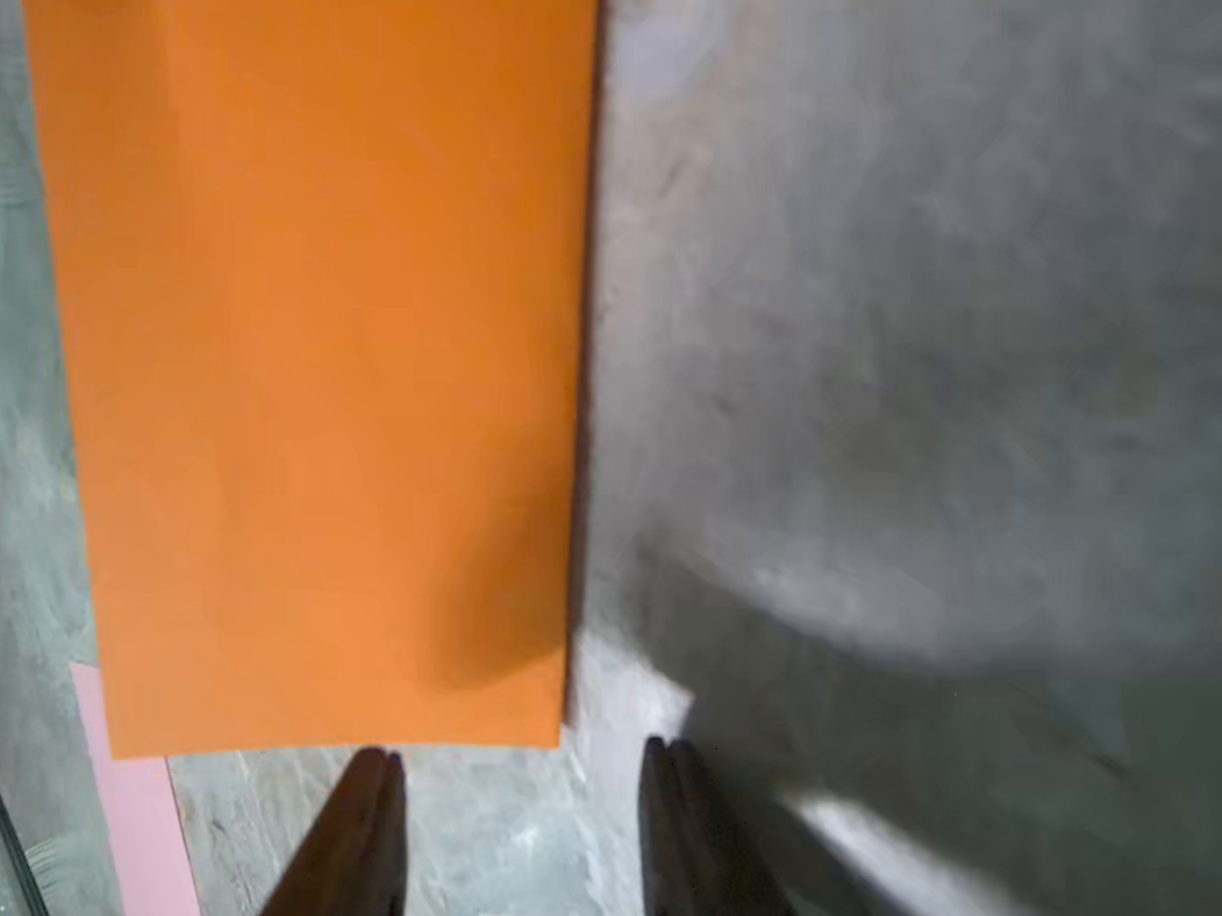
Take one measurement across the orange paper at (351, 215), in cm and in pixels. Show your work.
Physical span ≈ 6.8 cm
Edge pixels: (50, 215), (585, 215)
Span in the image = 585 − 50 = 535 px
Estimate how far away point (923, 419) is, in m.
0.069
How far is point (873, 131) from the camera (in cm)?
6.8
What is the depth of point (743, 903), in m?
0.072
